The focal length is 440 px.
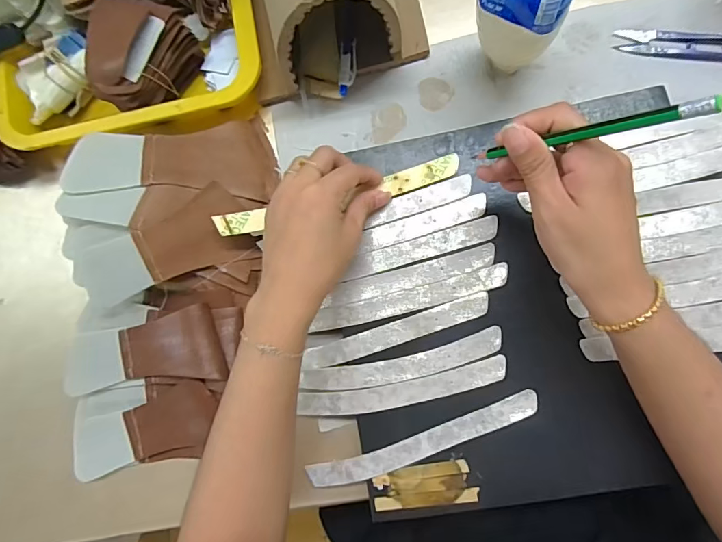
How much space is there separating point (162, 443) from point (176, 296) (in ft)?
0.42

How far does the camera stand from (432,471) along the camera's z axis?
1.182 feet

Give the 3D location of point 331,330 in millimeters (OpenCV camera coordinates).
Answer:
(-23, 50, 385)

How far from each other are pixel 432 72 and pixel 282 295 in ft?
0.81

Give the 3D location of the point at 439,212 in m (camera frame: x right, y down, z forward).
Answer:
(0.067, -0.050, 0.367)

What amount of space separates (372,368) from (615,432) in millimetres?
191

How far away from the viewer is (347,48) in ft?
1.30

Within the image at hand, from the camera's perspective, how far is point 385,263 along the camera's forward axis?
373 millimetres

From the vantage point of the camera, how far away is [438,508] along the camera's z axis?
362 mm

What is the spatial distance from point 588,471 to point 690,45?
36.4 cm

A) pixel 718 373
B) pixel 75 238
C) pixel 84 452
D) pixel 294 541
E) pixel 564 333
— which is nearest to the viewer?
pixel 718 373

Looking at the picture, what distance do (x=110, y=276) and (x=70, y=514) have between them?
22.9 centimetres

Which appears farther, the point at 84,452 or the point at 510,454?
the point at 84,452

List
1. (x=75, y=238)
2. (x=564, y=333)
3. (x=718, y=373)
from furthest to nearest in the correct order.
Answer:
(x=75, y=238), (x=564, y=333), (x=718, y=373)

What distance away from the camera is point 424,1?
0.41 metres

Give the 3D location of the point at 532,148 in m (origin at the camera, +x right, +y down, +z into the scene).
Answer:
(0.099, -0.070, 0.244)

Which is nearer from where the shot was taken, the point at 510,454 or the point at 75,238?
the point at 510,454

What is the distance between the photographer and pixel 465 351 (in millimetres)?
357

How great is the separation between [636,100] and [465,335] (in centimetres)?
23.9

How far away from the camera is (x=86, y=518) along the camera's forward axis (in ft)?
1.45

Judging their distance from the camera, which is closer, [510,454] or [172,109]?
[510,454]

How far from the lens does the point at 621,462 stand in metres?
0.33

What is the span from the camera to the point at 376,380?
36.8 centimetres
